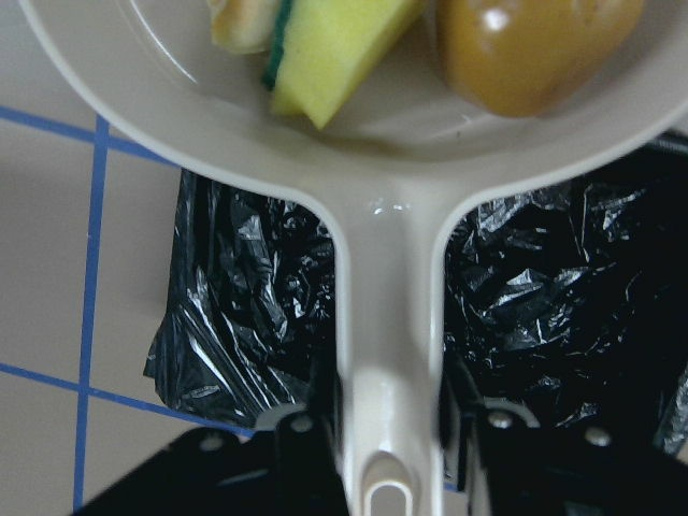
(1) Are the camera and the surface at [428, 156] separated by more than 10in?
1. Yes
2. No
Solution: 2.
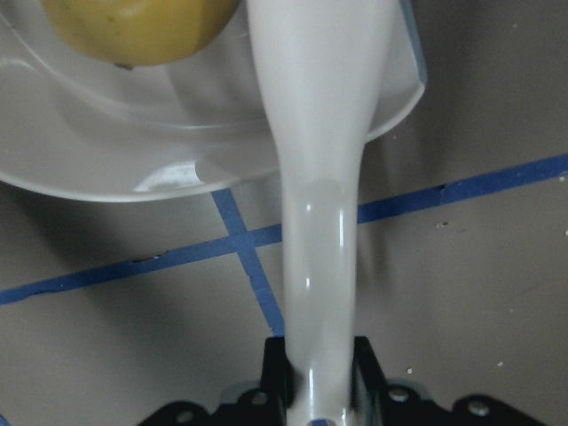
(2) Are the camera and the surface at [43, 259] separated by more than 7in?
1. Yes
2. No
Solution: 1.
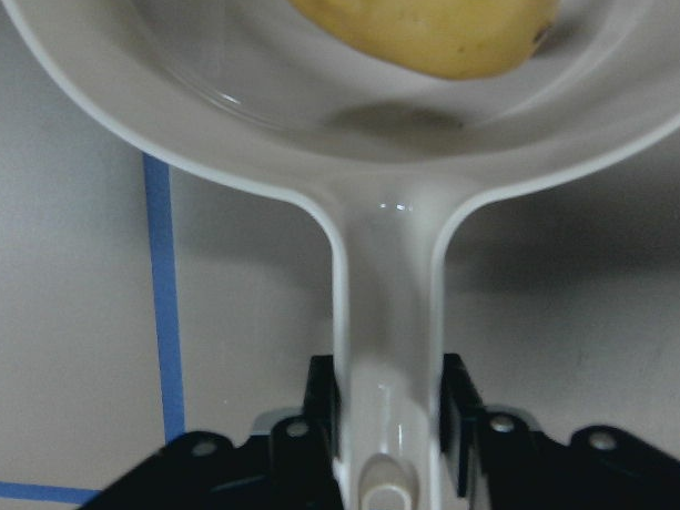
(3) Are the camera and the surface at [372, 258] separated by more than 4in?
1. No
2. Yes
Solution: 2.
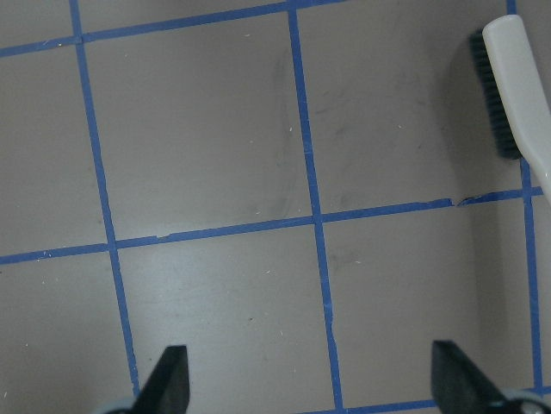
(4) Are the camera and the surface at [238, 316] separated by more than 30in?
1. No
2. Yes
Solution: 1.
